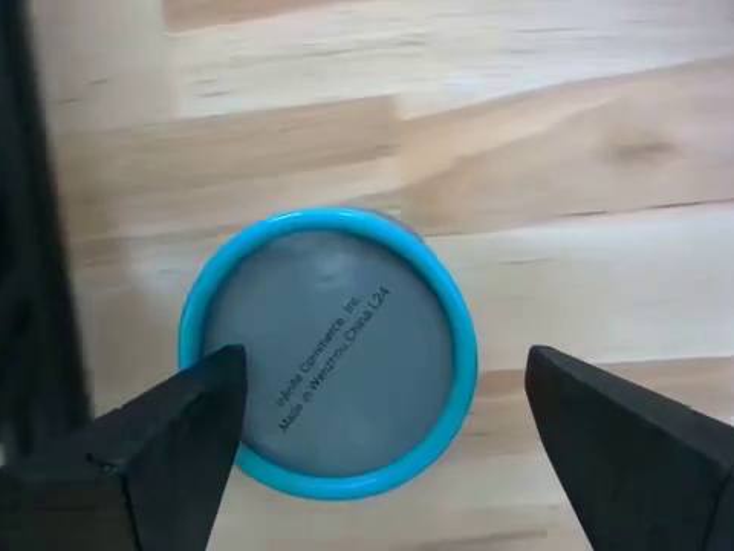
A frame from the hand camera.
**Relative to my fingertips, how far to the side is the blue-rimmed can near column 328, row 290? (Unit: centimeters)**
left 1.4 centimeters

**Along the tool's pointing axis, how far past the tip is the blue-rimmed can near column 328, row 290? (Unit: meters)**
0.010 meters

